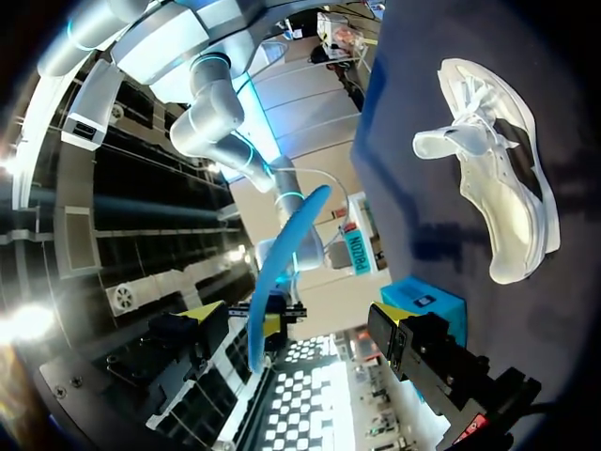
From this vantage point, how far off is the spot at (173, 261) in feet? Format: JSON
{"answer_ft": 15.1}
Does the camera see the spot at (312, 87) at a greater distance than the spot at (419, 306)? Format: JSON
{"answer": true}
Depth comparison between the spot at (376, 176) and the spot at (342, 307): which is farther? Format: JSON
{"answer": "spot at (342, 307)"}
the spot at (254, 80) further from lens than the spot at (393, 87)
Format: JSON
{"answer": true}
